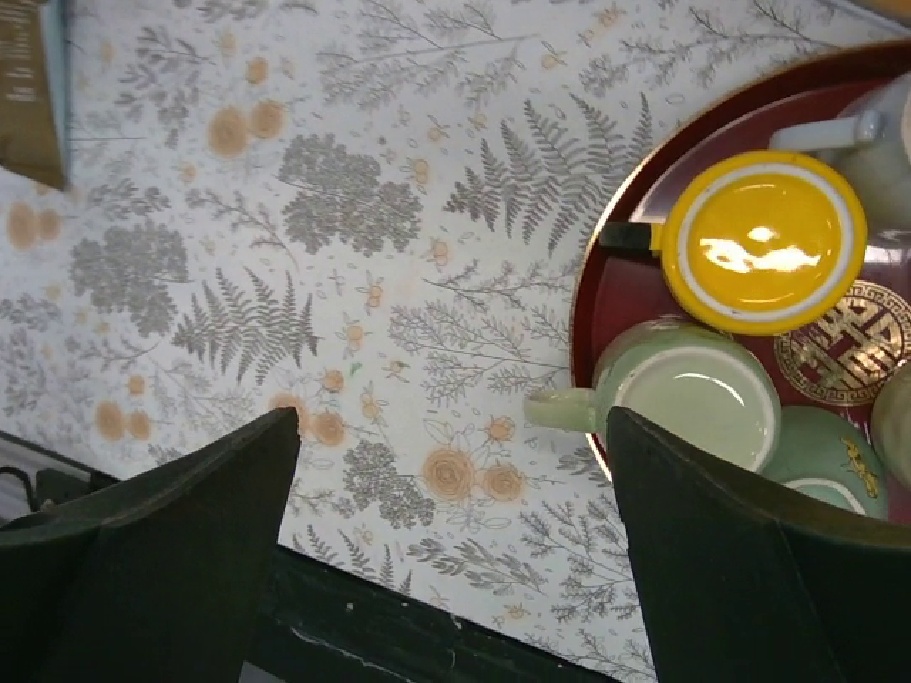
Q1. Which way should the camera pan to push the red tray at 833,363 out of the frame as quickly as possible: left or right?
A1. left

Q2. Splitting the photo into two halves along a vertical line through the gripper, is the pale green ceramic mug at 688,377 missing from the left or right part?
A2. left

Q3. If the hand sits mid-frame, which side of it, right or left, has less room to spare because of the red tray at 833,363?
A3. right

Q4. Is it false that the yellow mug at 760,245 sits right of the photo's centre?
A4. no

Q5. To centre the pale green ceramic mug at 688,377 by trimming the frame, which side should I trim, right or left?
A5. left

